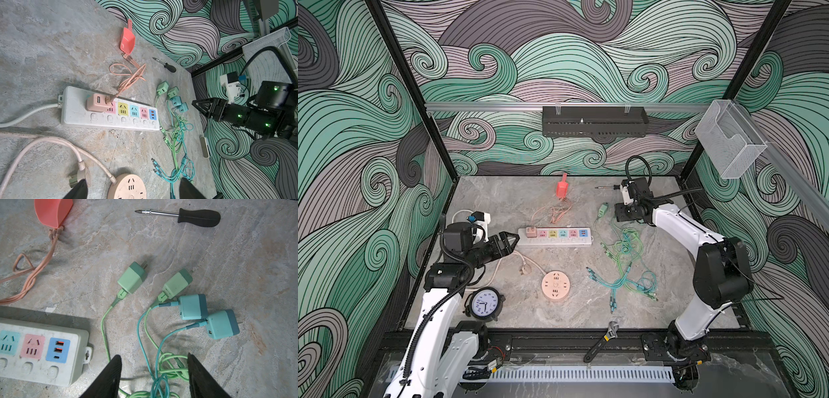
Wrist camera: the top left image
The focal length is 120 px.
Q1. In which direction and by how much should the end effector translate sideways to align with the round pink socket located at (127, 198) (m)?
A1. left by 0.012 m

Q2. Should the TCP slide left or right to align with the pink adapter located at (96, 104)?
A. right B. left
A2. B

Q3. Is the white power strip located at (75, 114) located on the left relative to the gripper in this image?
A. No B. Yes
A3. B

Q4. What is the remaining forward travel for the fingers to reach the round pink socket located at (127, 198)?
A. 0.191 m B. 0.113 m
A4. B

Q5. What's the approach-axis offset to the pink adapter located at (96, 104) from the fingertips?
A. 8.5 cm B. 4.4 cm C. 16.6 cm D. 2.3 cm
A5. C

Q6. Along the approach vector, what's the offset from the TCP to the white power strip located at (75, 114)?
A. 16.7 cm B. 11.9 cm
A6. A

